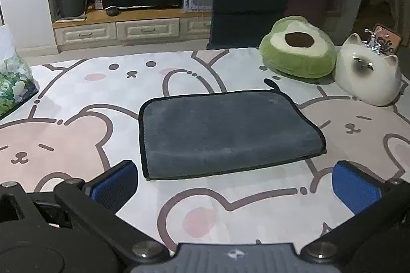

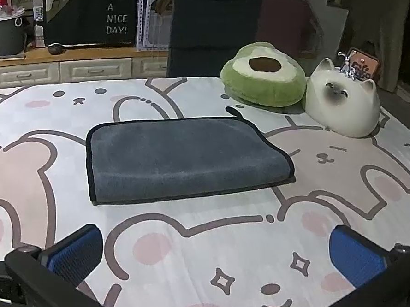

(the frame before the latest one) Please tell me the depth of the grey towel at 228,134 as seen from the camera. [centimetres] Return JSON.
{"answer_cm": 49}
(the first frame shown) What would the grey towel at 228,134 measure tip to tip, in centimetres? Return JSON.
{"answer_cm": 30}
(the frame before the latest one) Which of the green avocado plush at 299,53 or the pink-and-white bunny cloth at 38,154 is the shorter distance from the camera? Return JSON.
{"answer": "pink-and-white bunny cloth"}
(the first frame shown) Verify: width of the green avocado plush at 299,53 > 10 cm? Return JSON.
{"answer": true}
